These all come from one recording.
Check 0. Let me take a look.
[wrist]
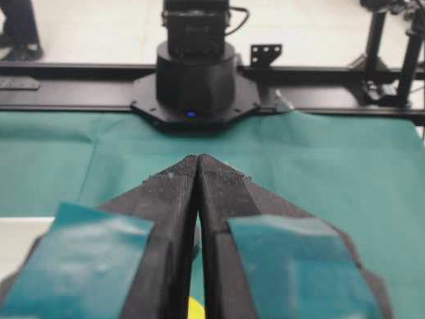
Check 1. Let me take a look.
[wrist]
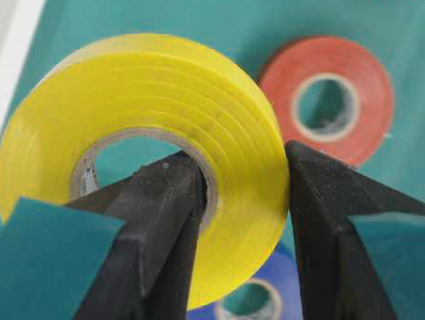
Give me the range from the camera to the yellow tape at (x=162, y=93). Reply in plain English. Approximately 134mm.
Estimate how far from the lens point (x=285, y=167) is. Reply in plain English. It's about 144mm away.
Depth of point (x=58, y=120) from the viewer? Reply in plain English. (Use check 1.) The depth is 138mm.
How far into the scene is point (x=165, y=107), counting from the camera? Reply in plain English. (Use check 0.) 794mm or so.
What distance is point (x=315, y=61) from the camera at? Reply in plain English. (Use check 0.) 3030mm.
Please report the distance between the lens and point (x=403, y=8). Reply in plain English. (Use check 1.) Its depth is about 322mm.
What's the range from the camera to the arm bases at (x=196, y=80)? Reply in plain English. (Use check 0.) Roughly 762mm from the viewpoint.
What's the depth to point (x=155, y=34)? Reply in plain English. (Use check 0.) Depth: 3226mm.
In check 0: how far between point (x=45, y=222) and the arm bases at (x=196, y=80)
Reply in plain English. Close to 328mm.
